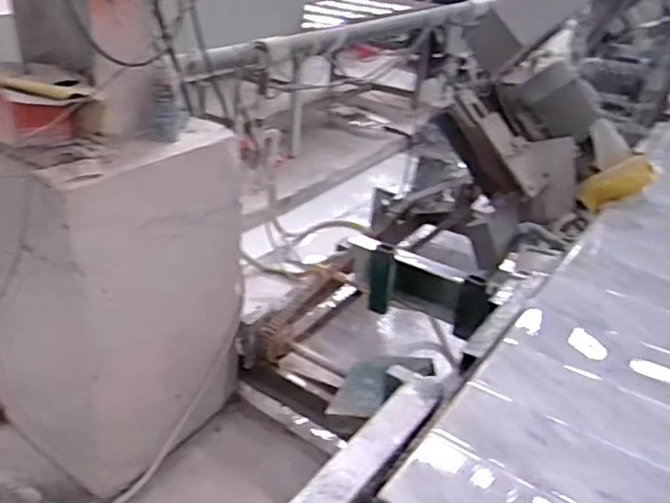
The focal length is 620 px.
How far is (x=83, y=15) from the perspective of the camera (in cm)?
120.2

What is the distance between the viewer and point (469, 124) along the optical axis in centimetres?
169.3

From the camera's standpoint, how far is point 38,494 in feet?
5.176

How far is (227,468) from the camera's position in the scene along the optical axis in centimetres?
172.9

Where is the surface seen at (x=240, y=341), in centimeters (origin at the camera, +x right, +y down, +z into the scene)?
(-28.9, 27.5, 185.6)

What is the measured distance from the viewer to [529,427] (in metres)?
0.982

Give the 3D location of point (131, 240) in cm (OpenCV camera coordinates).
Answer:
(-48.7, -2.5, 142.6)

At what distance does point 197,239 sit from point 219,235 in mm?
62

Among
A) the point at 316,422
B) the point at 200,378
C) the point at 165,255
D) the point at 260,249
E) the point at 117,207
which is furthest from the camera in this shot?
the point at 260,249

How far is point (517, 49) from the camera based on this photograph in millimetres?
1628

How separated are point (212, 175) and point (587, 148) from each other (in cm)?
106.1

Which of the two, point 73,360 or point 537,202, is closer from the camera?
point 73,360

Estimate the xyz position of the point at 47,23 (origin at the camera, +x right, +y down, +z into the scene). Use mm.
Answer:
(-686, -544, 1410)

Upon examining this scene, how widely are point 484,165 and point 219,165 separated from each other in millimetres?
738

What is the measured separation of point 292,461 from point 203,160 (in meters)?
0.901

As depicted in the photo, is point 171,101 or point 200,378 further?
point 200,378

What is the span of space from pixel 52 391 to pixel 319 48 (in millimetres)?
1511

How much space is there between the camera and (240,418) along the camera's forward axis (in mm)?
1876

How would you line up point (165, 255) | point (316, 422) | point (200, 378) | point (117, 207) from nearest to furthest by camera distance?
point (117, 207) → point (165, 255) → point (200, 378) → point (316, 422)

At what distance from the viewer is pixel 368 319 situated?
7.814ft

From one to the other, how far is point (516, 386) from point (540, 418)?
0.130 meters

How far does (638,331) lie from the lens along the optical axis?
132.3 centimetres
